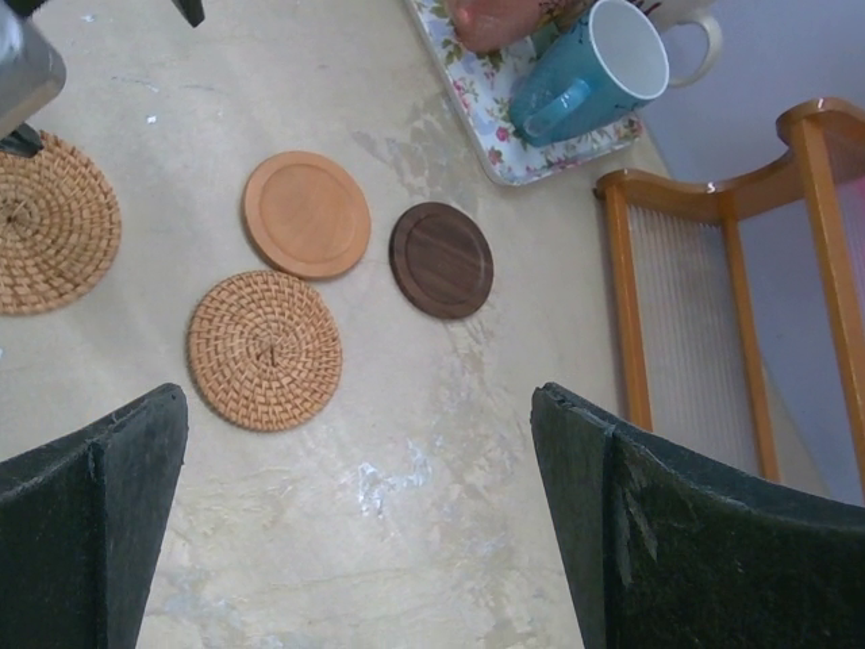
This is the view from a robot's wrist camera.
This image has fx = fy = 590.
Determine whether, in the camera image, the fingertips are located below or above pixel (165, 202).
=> In the camera image, the fingertips are below pixel (165, 202).
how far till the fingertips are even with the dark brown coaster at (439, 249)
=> 0.24 m along the approach axis.
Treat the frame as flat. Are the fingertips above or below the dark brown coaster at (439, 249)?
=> The fingertips appear below the dark brown coaster at (439, 249) in the frame.
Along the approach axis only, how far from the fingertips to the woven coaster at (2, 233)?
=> Close to 0.15 m.
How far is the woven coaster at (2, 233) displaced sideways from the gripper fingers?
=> Roughly 0.19 m left.
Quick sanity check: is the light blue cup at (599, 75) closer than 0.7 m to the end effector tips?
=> Yes.
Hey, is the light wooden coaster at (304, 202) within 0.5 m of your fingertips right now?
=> Yes.
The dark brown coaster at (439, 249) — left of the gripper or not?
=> No.
